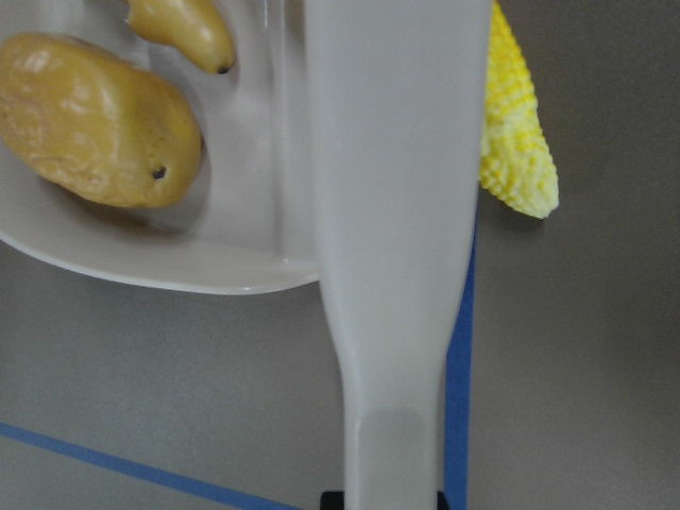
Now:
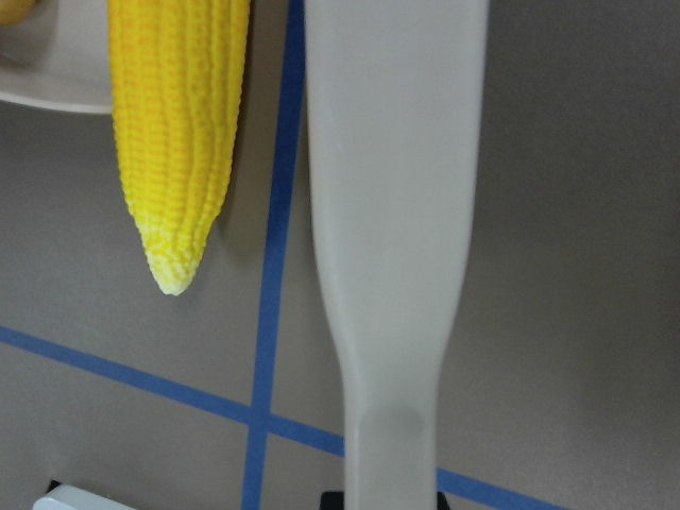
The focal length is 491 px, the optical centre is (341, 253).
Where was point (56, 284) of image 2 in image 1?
[217, 428]
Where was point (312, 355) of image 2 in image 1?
[512, 496]
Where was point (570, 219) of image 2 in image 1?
out of view
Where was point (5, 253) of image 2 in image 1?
[161, 400]
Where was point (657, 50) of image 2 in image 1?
out of view
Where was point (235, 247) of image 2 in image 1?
hidden
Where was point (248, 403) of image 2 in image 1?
out of view
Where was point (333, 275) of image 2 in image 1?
moved
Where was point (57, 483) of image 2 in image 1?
out of view
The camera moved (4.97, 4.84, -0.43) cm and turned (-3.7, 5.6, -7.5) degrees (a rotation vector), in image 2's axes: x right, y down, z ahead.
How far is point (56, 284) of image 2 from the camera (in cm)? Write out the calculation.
Match in image 1: (217, 428)
Lens distortion: small
With the camera's turn undone = (217, 428) rotated by (3.7, -5.6, 7.5) degrees = (147, 377)
Parallax in y = 377 − 284 = 93 px
Pixels from centre = 377 − 253 = 124 px
Depth = (focal length × move down − pixels from centre × move ahead) ÷ parallax = (491 × 4.84 − 124 × (-0.43)) ÷ 93 = (2376.44 − (-53.32)) ÷ 93 = 2429.76 ÷ 93 = 26.1 cm
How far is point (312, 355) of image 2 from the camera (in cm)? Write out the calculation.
Match in image 1: (512, 496)
Lens distortion: small
With the camera's turn undone = (512, 496) rotated by (3.7, -5.6, 7.5) degrees = (427, 468)
Parallax in x = 427 − 312 = 115 px
Pixels from centre = 427 − 341 = 86 px
Depth = (focal length × move right − pixels from centre × move ahead) ÷ parallax = (491 × 4.97 − 86 × (-0.43)) ÷ 115 = (2440.27 − (-36.98)) ÷ 115 = 2477.25 ÷ 115 = 21.5 cm
